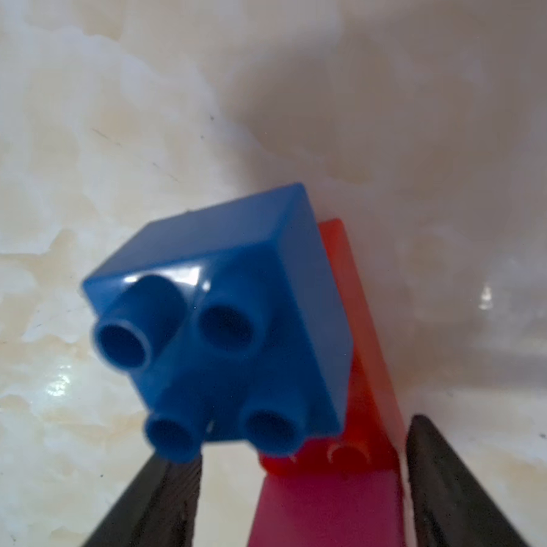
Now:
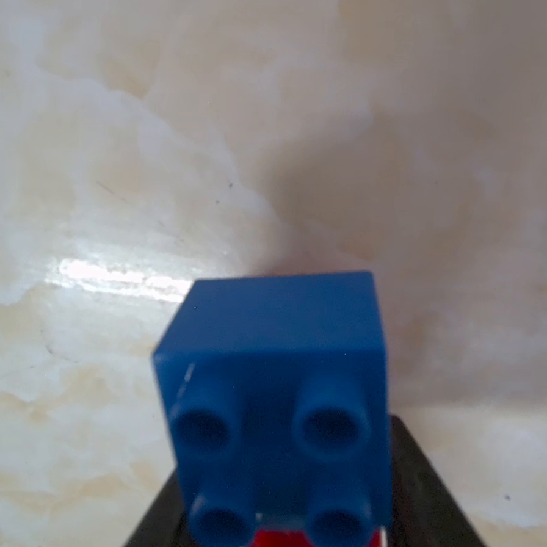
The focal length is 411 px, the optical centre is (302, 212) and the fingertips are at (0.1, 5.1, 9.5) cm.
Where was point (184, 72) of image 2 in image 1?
[152, 6]
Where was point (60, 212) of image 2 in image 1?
[67, 163]
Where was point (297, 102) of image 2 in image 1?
[264, 22]
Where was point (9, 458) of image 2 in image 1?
[64, 394]
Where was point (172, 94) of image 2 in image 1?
[144, 31]
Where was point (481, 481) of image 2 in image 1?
[511, 419]
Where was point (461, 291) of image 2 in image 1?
[466, 210]
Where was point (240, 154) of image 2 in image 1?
[216, 84]
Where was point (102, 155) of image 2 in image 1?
[93, 102]
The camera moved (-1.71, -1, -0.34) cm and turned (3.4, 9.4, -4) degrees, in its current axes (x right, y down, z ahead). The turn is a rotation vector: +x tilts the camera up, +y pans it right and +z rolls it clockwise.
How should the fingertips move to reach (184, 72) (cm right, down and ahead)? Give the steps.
In image 1: (152, 6)
Lens distortion: small
With the camera's turn undone = (152, 6) rotated by (-3.4, -9.4, 4) degrees = (91, 9)
Disparity in x = 91 - 184 = -93 px
Pixels from centre = 91 - 302 = -211 px
Depth = (focal length · move right - pixels from centre · move ahead) / disparity = (411 · (-1.71) - (-211) · (-0.34)) / (-93) = (-702.81 - 71.74) / (-93) = -774.55 / (-93) = 8.3 cm
Right of the camera ≈ -2.4 cm
Down from the camera ≈ -2.6 cm
From the fingertips = (right, down, depth) - fingertips = (-2.4, -2.6, 8.3) - (0.1, 5.1, 9.5) = (-2.5, -7.7, -1.2) cm
Between the fingers? no
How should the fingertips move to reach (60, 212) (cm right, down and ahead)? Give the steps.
In image 1: (67, 163)
Lens distortion: small
With the camera's turn undone = (67, 163) rotated by (-3.4, -9.4, 4) degrees = (-27, 163)
Disparity in x = -27 - 60 = -87 px
Pixels from centre = -27 - 302 = -329 px
Depth = (focal length · move right - pixels from centre · move ahead) / disparity = (411 · (-1.71) - (-329) · (-0.34)) / (-87) = (-702.81 - 111.86) / (-87) = -814.67 / (-87) = 9.4 cm
Right of the camera = (x - centre x) · depth / focal length = (60 - 302) · 9.4 / 411 = -5.5 cm
Down from the camera = (y - centre y) · depth / focal length = (212 - 212) · 9.4 / 411 = 0.0 cm
From the fingertips = (right, down, depth) - fingertips = (-5.5, 0.0, 9.4) - (0.1, 5.1, 9.5) = (-5.6, -5.1, -0.1) cm
Between the fingers? no
